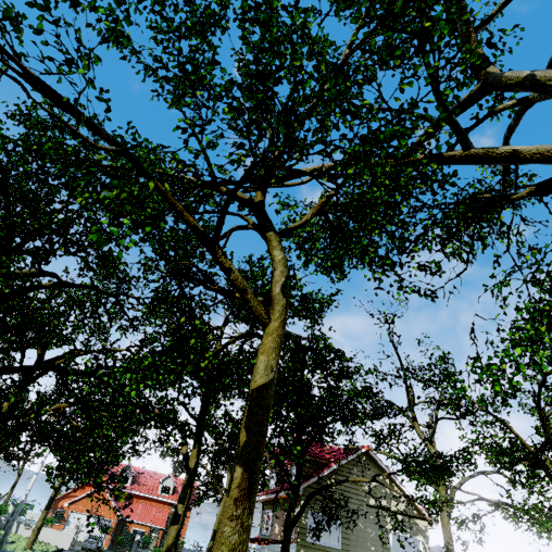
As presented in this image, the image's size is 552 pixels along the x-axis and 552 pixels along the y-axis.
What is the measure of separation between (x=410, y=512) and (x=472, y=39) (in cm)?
2502

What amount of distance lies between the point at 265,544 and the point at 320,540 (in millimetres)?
2882

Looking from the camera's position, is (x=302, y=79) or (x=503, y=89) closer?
(x=302, y=79)

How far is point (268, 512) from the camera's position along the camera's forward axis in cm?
2551

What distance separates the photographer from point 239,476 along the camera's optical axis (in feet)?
23.1

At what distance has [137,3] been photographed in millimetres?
10143

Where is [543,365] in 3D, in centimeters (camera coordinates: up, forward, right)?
(-289, 1211, 876)

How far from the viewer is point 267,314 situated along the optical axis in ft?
31.1

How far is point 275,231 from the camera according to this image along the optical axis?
448 inches

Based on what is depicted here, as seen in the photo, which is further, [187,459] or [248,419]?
[187,459]

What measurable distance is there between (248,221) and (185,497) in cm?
1634

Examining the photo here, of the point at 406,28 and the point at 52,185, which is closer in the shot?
the point at 52,185

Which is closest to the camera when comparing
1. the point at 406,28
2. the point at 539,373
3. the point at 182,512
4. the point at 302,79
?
the point at 302,79

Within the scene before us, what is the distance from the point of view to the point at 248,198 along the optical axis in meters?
12.4

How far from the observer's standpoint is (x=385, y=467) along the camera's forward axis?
2288 centimetres

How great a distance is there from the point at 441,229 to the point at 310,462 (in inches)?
650

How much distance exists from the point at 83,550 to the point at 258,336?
39.3 m

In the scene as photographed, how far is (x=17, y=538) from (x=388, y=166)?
4305cm

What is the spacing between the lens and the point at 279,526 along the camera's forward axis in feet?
74.3

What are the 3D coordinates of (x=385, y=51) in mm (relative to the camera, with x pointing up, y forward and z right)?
(4713, 7205, 2263)

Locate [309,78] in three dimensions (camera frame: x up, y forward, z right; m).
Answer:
(10.19, 17.55, 1.66)

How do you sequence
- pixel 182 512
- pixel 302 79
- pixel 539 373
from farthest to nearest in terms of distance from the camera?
pixel 182 512, pixel 539 373, pixel 302 79

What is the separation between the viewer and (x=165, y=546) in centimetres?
1826
